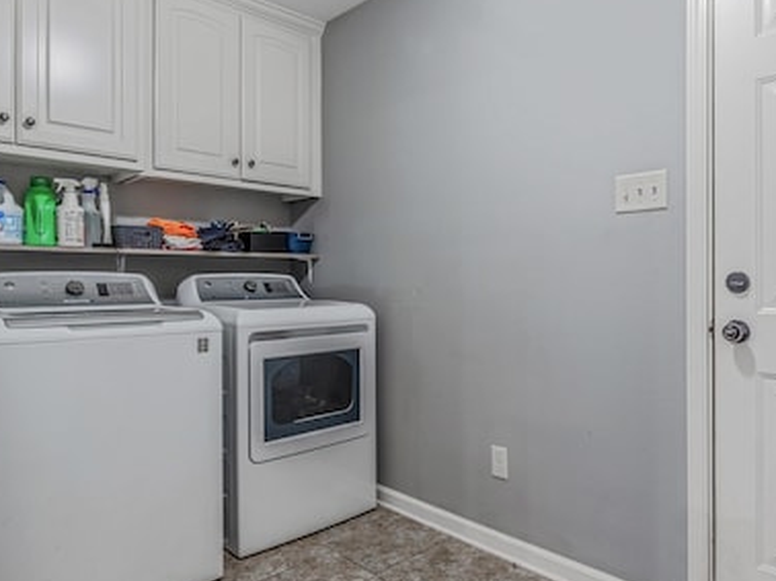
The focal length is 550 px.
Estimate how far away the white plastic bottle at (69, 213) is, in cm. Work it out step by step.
Opposite edges: (71, 179), (71, 248)
Real size: about 27.7 cm
Apparent size = 248 - 179 = 69 px
Depth = focal length * real size / apparent size = 550 * 27.7 / 69 = 220.8 cm
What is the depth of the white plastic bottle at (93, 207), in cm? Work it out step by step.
Opposite edges: (87, 177), (95, 246)
Real size: about 28.9 cm
Apparent size = sqrt((95 - 87)^2 + (246 - 177)^2) = 69 px
Depth = focal length * real size / apparent size = 550 * 28.9 / 69 = 230.4 cm
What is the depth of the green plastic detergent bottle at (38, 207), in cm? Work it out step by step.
Opposite edges: (40, 176), (40, 246)
Real size: about 27.5 cm
Apparent size = 246 - 176 = 70 px
Depth = focal length * real size / apparent size = 550 * 27.5 / 70 = 216.1 cm
